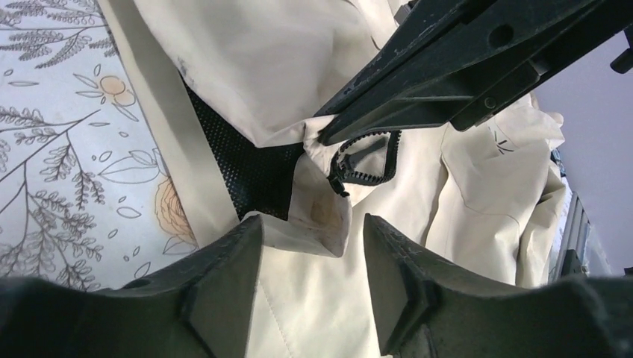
**Question:** From this vantage point, how far off is the spot at pixel 242,306 in centimetres? Answer in JSON.
**Answer:** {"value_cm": 11.4}

**Question:** camera to the spot at pixel 213,337 distance pls
[centimetres] Answer in JSON.
**Answer:** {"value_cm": 8.2}

**Question:** Camera-to-spot at pixel 145,195 range in centimetres? Answer in JSON.
**Answer:** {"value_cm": 15.5}

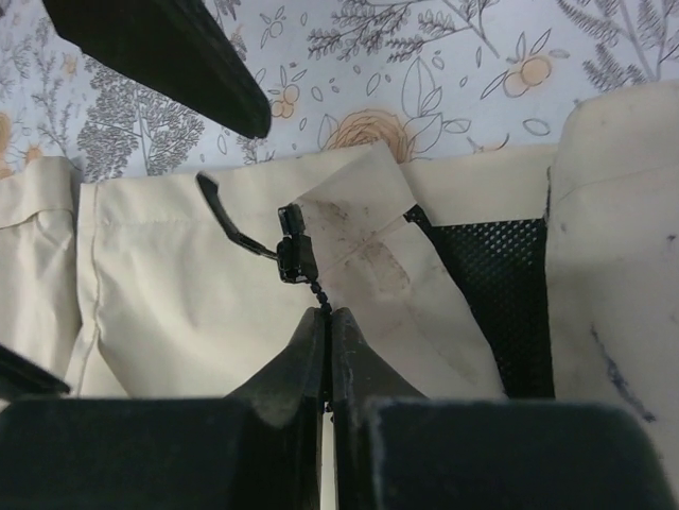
**Question:** From this vantage point, how far off is the spot at pixel 623,389 in centimetres? Answer in JSON.
**Answer:** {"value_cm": 11.5}

**Question:** camera to the spot at pixel 83,311 distance pls
[centimetres] Answer in JSON.
**Answer:** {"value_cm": 24.0}

**Question:** Camera-to-spot at pixel 62,281 range in centimetres? Answer in JSON.
**Answer:** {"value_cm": 24.8}

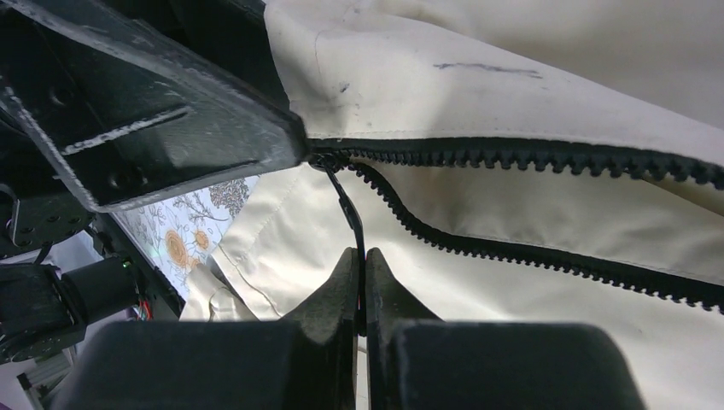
**Question:** From this vantage point, how far off is the spot at pixel 393,100 in centimetres? Answer in JSON.
**Answer:** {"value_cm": 11.0}

**Question:** camera to the spot at pixel 138,159 distance pls
[centimetres] Answer in JSON.
**Answer:** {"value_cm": 12.6}

**Question:** Camera-to-spot at pixel 214,90 range in centimetres? Answer in JSON.
**Answer:** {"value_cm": 9.7}

